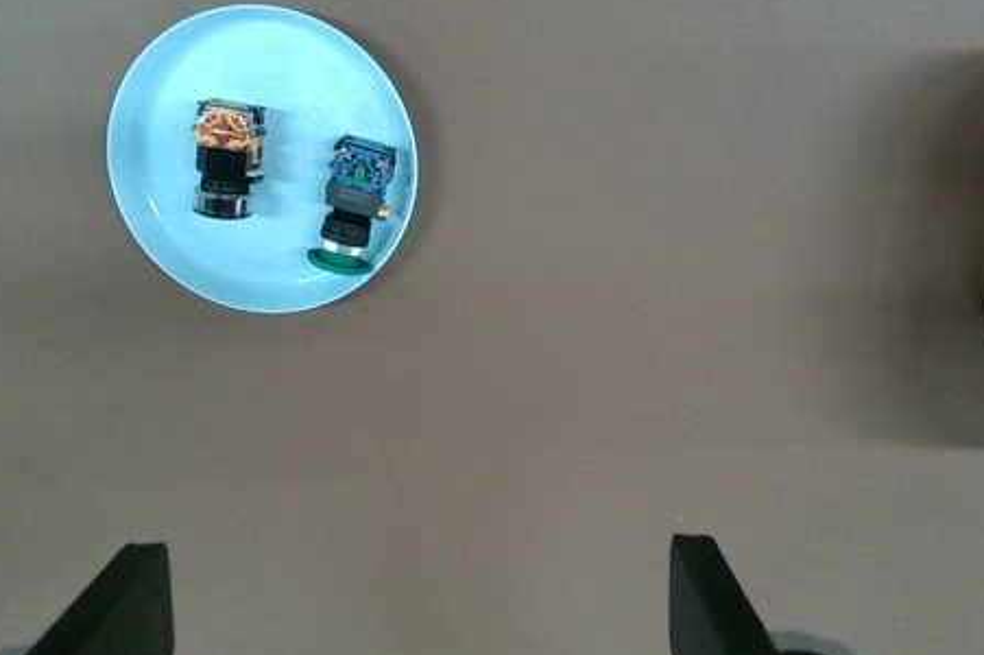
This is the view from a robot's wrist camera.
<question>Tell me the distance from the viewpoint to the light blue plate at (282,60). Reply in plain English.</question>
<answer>The camera is 49.7 cm from the light blue plate at (282,60).</answer>
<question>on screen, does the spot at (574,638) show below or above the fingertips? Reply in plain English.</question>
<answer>The spot at (574,638) appears below the fingertips in the photo.</answer>
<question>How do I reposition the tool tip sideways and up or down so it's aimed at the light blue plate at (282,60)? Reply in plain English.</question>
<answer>10.7 cm left and 13.7 cm up to line up with the light blue plate at (282,60).</answer>
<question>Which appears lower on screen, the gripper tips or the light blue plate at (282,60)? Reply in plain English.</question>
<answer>The gripper tips are lower in the 2D image.</answer>
